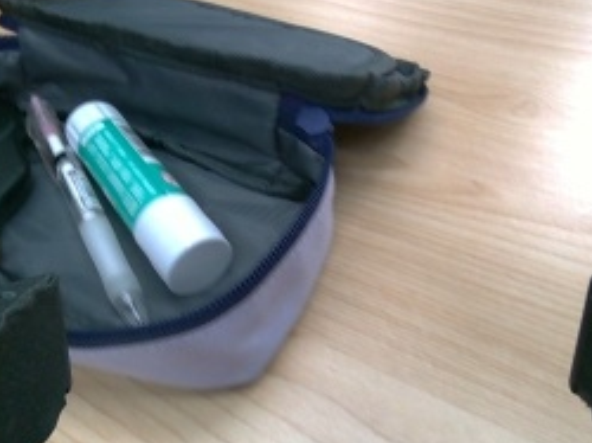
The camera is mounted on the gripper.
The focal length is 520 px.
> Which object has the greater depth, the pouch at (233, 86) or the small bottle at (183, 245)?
The pouch.
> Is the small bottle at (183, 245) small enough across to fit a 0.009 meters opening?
Nope.
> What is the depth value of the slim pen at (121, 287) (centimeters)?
18 centimeters.
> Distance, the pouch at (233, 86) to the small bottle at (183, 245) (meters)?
0.07 meters.
